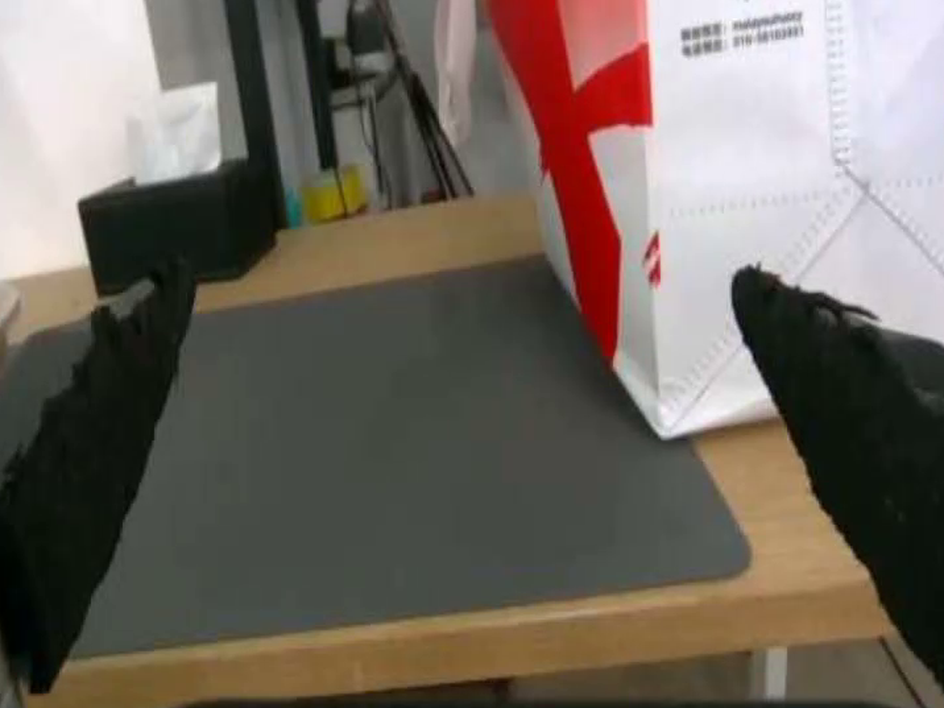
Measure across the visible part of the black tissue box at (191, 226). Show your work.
Real size: about 22.8 cm
Opposite edges: (87, 247), (272, 211)
Size in pixels = sqrt((272 - 87)^2 + (247 - 211)^2) = 188 px
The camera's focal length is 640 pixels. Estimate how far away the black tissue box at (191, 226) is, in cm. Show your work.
Depth = focal length * real size / size in pixels = 640 * 22.8 / 188 = 77.6 cm
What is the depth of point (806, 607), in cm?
28.3
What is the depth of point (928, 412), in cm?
8.1
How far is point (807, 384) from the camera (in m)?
0.10
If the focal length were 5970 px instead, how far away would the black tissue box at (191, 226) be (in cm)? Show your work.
Depth = focal length * real size / size in pixels = 5970 * 22.8 / 188 = 724.0 cm
